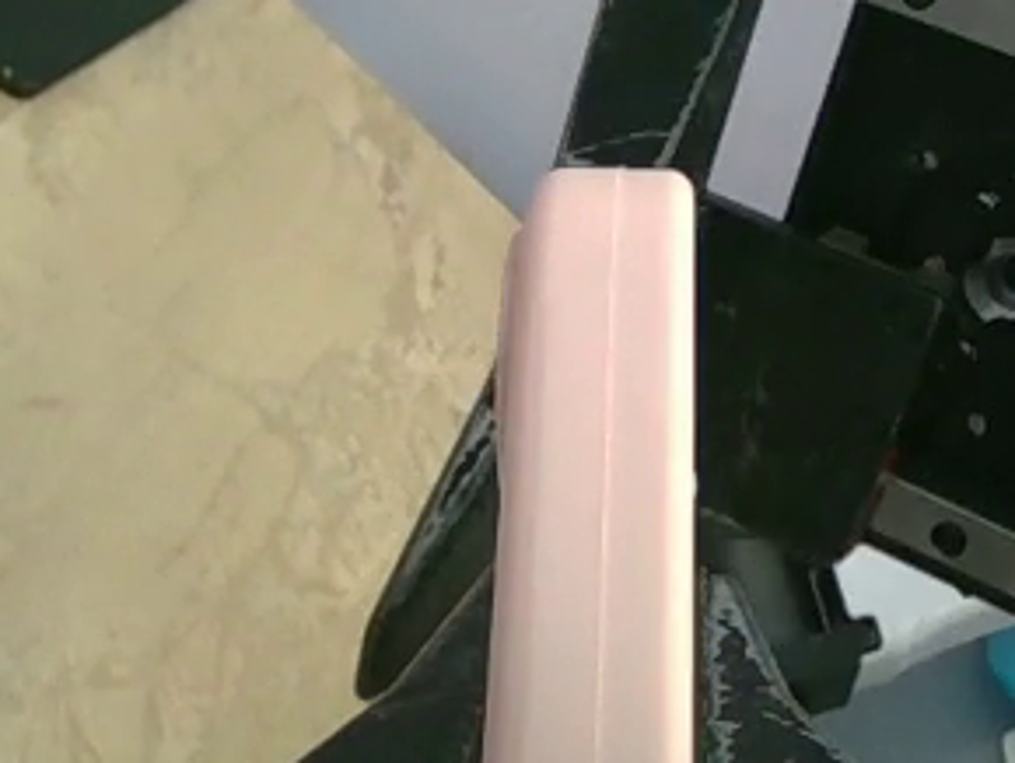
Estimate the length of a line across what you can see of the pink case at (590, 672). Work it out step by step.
True size ≈ 1.2 cm
Edges: (490, 670), (693, 675)
Apparent size = √((693 - 490)² + (675 - 670)²) = 203 px
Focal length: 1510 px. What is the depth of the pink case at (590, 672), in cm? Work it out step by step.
Depth = focal length × true size / apparent size = 1510 × 1.2 / 203 = 8.9 cm
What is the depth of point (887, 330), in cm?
22.0
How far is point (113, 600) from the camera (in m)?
0.479
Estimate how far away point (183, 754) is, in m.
0.474
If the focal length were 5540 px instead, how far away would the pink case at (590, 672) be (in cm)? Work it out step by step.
Depth = focal length × true size / apparent size = 5540 × 1.2 / 203 = 32.7 cm
